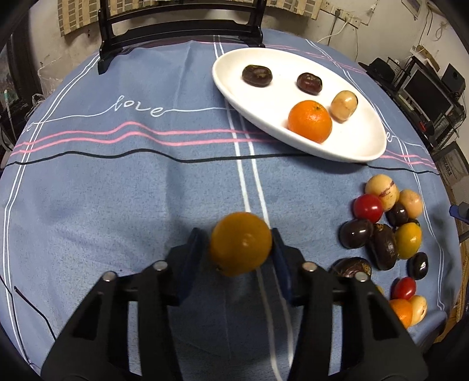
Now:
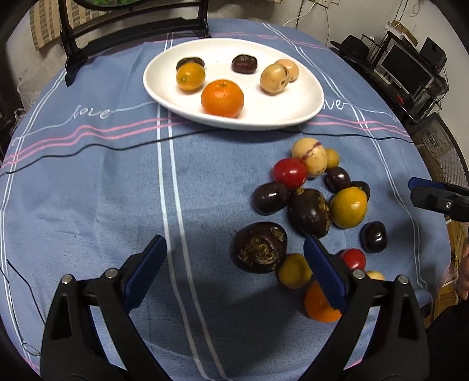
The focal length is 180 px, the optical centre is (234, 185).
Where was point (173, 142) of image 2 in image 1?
[256, 163]
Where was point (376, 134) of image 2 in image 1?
[416, 168]
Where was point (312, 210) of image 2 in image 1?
[391, 245]
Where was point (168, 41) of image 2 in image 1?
[217, 44]
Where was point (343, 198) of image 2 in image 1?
[406, 233]
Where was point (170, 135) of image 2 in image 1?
[252, 153]
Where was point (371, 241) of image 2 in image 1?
[416, 270]
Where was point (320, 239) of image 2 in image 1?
[384, 270]
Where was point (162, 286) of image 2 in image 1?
[252, 332]
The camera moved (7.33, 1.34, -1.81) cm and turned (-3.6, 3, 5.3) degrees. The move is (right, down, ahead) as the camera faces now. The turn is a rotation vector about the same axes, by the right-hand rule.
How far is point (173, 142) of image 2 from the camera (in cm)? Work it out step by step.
Match in image 1: (256, 163)
Lens distortion: small
Without the rotation = (256, 163) rotated by (3.6, -3, -5.3) degrees = (244, 150)
Disparity in x = 244 - 173 = 71 px
Pixels from centre = 244 - 234 = 10 px
Depth = (focal length * move right - pixels from centre * move ahead) / disparity = (180 * 7.33 - 10 * (-1.81)) / 71 = (1319.4 - (-18.1)) / 71 = 1337.5 / 71 = 18.8 cm
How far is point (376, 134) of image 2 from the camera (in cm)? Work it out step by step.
Match in image 1: (416, 168)
Lens distortion: too large to triangulate
Estimated depth: about 23.6 cm
